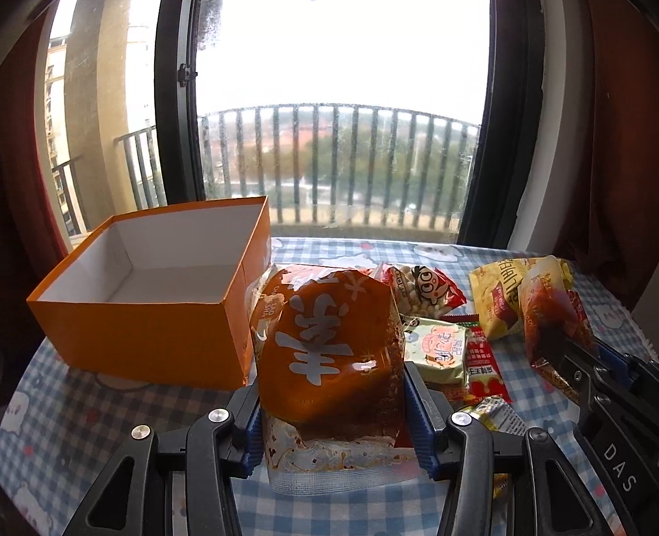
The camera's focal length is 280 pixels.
**Question:** Is the red sachet at column 484, row 367 less than 21 cm from the camera?
**Answer:** no

**Question:** How far away from the viewer does the open orange box at column 149, row 314 sit? No need to be exact.
**Answer:** 18 cm

**Question:** Is point column 308, row 159 nearer to the point the photo was taken from than the red cartoon-face packet at column 426, row 291?
**Answer:** no

**Question:** Check if the big orange snack packet at column 332, row 340 is closer to camera than point column 232, row 177.
**Answer:** yes

**Question:** i need the depth for point column 205, row 102
No need to be exact.
**Answer:** 54 cm

**Question:** depth from camera for point column 469, row 132
No need to be exact.
**Answer:** 57 cm

**Question:** What's the range from the camera to point column 444, row 348? No need to be exact.
**Answer:** 25 cm

**Question:** distance from camera to point column 120, row 379? No need to be exact.
**Answer:** 24 cm

